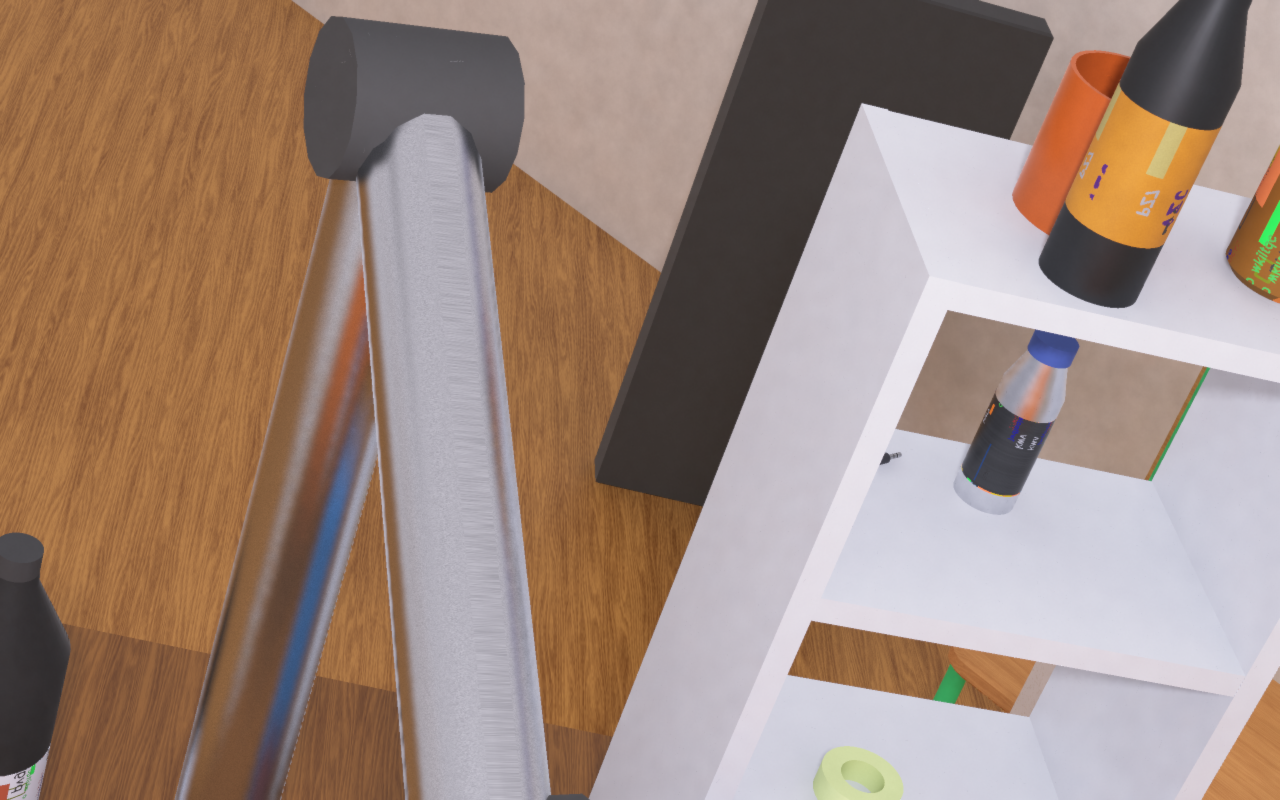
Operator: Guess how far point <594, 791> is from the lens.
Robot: 1.69 meters
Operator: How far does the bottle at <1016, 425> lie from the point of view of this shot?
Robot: 1.45 meters
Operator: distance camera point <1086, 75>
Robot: 1.34 meters
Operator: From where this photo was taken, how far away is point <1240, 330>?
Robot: 1.29 meters
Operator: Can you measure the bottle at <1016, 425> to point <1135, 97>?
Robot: 0.30 meters
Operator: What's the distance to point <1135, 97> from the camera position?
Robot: 1.21 meters
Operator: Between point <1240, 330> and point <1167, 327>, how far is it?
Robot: 0.05 meters
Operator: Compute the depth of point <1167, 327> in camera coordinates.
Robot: 1.26 meters
